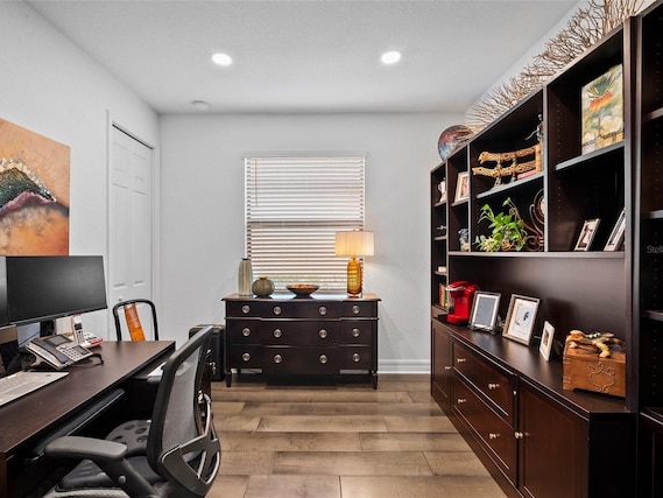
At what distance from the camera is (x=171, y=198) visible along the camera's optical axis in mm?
3946

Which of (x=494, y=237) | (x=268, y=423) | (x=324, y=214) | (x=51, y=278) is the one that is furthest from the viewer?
(x=324, y=214)

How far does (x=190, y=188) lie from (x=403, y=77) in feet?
7.79

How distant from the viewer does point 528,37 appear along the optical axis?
8.57 feet

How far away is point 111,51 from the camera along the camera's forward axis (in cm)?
268

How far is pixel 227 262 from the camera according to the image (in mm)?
3975

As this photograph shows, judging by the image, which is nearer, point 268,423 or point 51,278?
point 51,278

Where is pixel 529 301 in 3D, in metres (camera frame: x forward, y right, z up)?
(2.33, 1.19, -0.32)

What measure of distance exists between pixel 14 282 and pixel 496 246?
2636mm

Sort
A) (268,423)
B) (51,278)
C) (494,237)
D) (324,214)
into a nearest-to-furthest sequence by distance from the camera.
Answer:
(51,278) < (494,237) < (268,423) < (324,214)

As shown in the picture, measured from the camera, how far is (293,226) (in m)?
3.97

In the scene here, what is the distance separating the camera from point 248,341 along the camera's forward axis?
11.4 feet

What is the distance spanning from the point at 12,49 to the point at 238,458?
8.91 feet

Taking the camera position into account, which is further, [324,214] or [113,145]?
[324,214]

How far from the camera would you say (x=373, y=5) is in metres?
2.24

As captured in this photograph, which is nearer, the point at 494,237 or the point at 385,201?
the point at 494,237

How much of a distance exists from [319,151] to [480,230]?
1927 millimetres

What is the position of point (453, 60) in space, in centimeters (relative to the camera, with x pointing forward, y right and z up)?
(289, 92, 142)

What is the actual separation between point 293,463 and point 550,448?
1.41 metres

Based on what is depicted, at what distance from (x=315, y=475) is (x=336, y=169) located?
2.80m

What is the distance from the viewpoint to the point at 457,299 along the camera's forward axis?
2956 mm

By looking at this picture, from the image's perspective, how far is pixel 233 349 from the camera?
3.47 m

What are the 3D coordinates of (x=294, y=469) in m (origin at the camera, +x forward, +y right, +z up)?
(2.23, -0.22, -1.30)
